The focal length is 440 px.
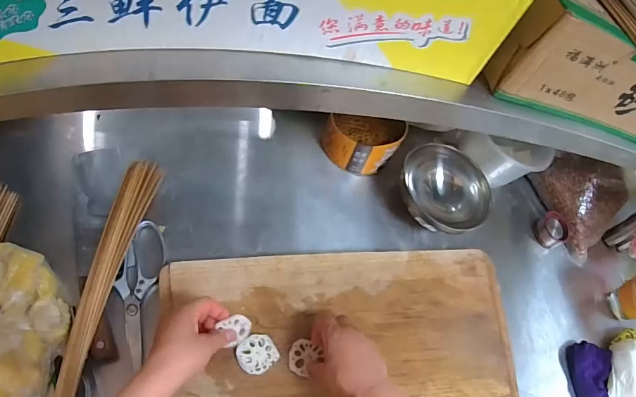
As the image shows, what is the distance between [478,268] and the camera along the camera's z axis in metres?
0.623

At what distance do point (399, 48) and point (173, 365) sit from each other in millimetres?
356

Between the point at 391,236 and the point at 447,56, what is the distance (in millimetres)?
351

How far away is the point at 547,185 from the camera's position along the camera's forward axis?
753mm

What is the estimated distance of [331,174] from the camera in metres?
0.687

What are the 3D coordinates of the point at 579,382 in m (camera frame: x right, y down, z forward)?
(0.449, 0.290, 0.589)

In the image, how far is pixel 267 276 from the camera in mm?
540

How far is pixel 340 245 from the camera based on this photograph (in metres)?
0.625

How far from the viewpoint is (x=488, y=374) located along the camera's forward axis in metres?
0.542

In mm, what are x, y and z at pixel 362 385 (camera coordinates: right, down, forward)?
(43, 178, 389)

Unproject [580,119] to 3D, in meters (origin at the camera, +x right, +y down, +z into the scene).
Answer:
(0.310, -0.110, 0.449)

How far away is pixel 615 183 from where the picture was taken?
714mm

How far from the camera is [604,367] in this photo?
608 mm

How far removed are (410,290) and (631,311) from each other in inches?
19.16

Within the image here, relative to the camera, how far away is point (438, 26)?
13.70 inches

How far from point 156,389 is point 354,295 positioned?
0.289 metres
